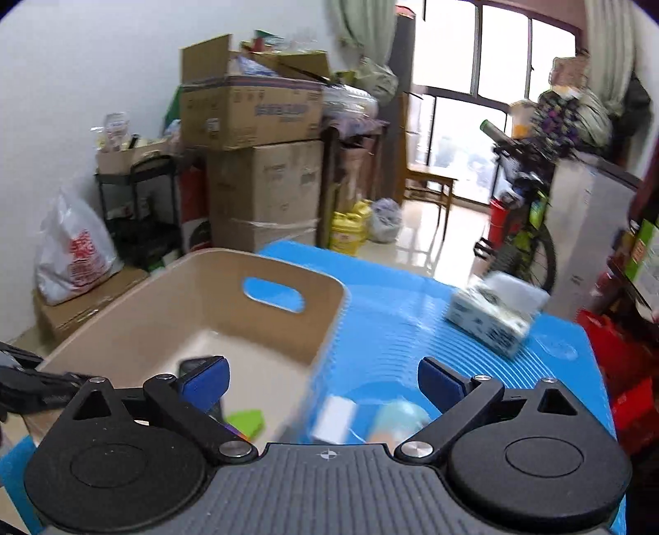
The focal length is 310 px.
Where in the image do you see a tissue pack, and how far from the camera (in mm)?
[494, 317], 401 mm

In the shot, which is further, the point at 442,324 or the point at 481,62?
the point at 481,62

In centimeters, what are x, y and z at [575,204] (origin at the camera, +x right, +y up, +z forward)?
(117.3, 40.7, 107.3)

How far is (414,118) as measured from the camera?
7.262 feet

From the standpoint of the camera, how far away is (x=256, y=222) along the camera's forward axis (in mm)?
1020

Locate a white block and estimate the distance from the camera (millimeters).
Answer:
(336,418), 261 millimeters

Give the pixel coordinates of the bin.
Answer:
[268,264]

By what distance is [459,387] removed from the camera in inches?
3.72

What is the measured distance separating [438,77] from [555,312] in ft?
8.063

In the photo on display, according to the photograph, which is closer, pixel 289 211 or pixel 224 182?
pixel 224 182

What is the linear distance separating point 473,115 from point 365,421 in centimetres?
312.2

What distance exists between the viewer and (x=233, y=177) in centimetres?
96.3

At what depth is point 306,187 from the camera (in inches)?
46.53

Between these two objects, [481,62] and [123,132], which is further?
[481,62]

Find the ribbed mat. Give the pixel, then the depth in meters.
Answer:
(412, 313), 0.484 meters

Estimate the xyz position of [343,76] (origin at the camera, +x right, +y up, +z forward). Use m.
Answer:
(0.088, 1.305, 1.550)

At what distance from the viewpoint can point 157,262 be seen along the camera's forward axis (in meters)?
1.045

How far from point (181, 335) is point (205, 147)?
0.733m

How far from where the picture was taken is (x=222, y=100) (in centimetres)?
72.9

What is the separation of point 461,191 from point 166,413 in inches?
130.25

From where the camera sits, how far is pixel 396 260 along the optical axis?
1.710 m
